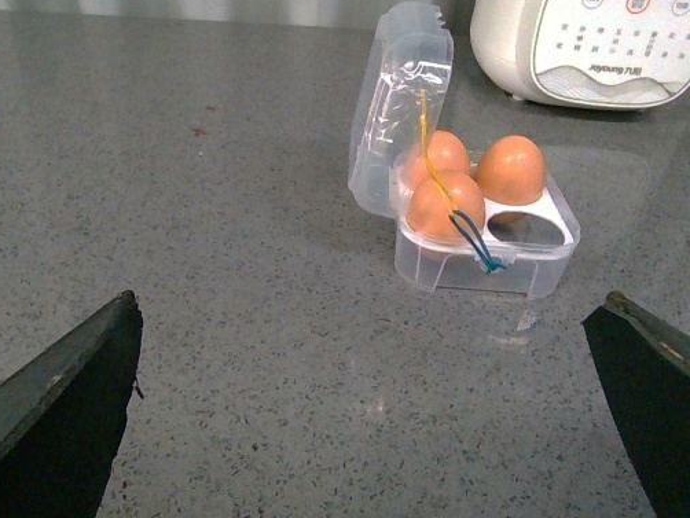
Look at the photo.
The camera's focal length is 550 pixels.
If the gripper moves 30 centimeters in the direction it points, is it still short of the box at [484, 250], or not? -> No.
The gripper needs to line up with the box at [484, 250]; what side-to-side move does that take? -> Right 7.9 centimeters.
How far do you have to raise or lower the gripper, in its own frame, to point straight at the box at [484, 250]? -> Down 9.7 centimeters.
